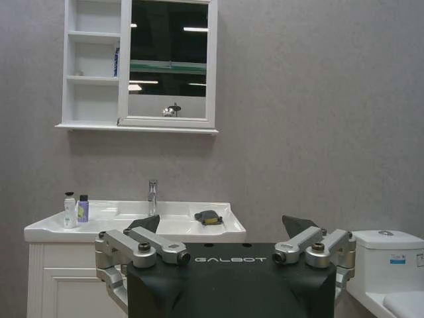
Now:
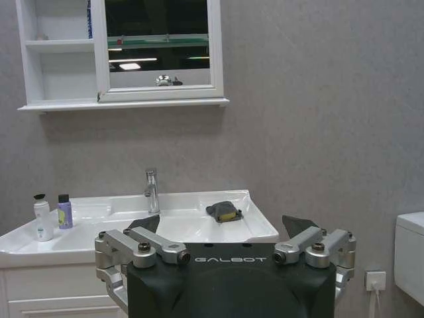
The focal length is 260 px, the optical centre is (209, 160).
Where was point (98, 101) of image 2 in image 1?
[117, 124]
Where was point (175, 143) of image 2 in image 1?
[174, 161]
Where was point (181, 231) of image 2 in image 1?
[174, 231]
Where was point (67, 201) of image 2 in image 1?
[86, 200]
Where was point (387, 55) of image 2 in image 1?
[343, 105]
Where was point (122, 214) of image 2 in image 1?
[127, 215]
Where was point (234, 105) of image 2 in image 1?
[222, 134]
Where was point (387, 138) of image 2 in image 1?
[342, 169]
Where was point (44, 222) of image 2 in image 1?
[70, 214]
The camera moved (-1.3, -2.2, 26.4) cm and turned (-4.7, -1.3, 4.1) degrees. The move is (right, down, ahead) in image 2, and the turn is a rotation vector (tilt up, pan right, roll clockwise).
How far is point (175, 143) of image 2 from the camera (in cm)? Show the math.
In image 1: (174, 161)
Lens distortion: small
With the camera's turn undone = (174, 161) rotated by (4.7, 1.3, -4.1) degrees = (179, 142)
Disparity in x = 179 - 175 = 4 px, too small to triangulate
Estimated depth ≈ 103.3 cm
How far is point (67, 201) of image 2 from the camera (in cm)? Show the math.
In image 1: (86, 200)
Lens distortion: small
With the camera's turn undone = (86, 200) rotated by (4.7, 1.3, -4.1) degrees = (97, 186)
Disparity in x = 97 - 67 = 30 px
Pixels from centre = 97 - 209 = -112 px
Depth = (focal length × move right - pixels from centre × move ahead) / disparity = (260 × (-1.3) - (-112) × 26.4) / 30 = (-338 - (-2956.8)) / 30 = 2618.8 / 30 = 87.3 cm
